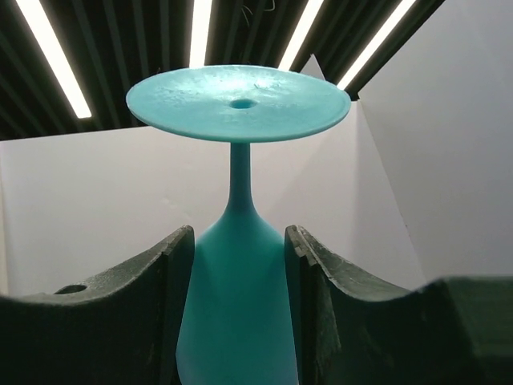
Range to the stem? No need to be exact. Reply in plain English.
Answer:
Its depth is about 142 millimetres.
